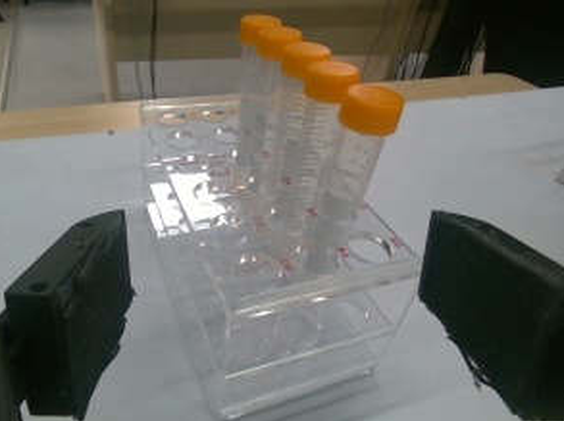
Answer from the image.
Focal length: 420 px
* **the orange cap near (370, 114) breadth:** 1.9 centimeters
